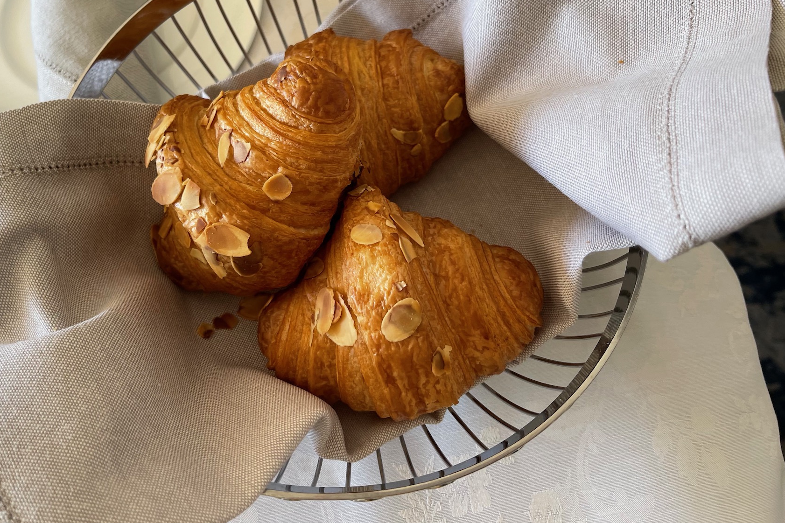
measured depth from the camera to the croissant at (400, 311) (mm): 249
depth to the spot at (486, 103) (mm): 283
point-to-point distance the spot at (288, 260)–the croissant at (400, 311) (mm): 48
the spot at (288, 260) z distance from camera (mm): 271
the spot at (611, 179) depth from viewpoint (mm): 237
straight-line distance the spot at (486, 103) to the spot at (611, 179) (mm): 63
